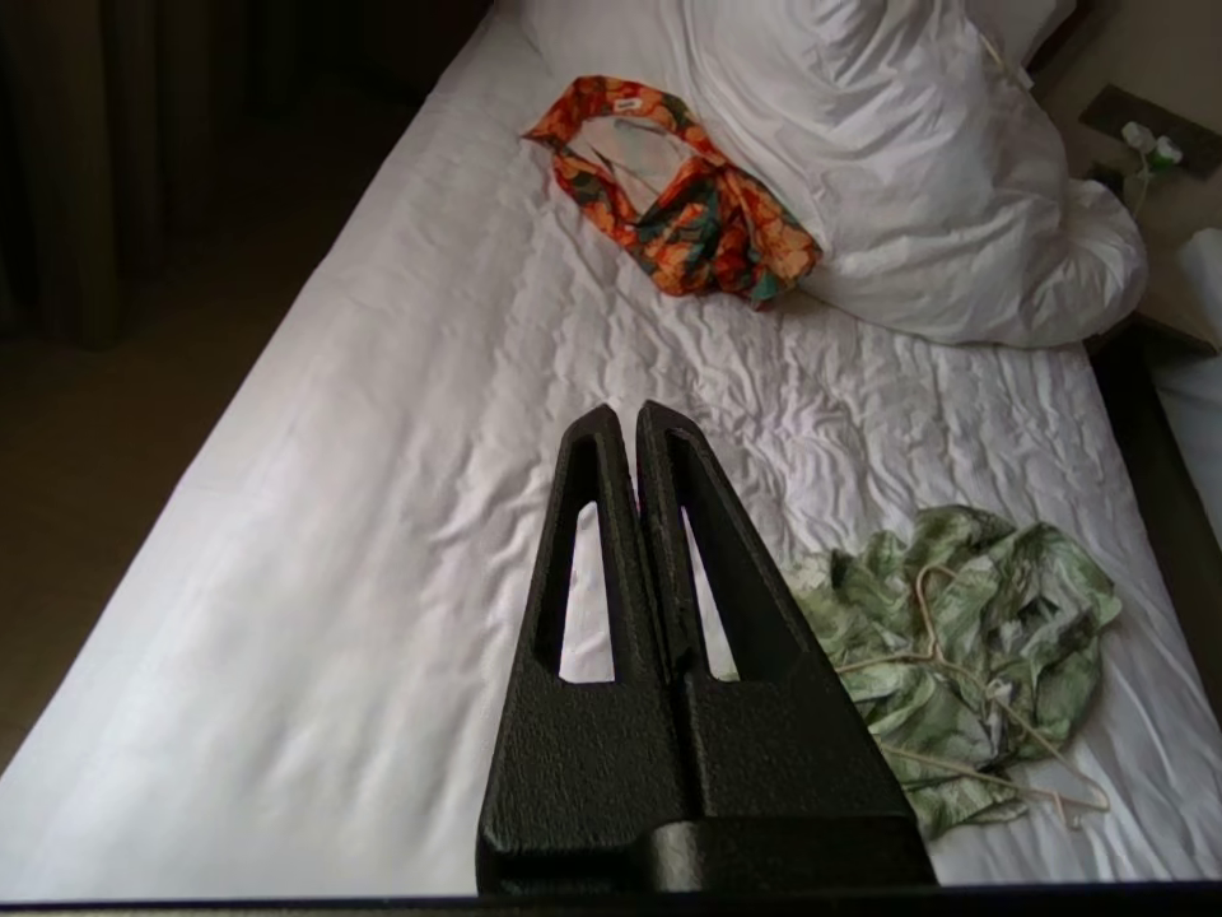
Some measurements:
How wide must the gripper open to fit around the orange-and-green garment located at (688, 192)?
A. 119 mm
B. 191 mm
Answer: B
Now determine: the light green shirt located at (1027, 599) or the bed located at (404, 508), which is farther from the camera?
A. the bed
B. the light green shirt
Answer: B
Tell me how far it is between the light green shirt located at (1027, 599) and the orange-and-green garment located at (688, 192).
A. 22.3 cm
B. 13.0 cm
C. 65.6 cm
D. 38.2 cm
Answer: C
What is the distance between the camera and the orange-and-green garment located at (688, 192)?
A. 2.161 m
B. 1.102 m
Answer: B
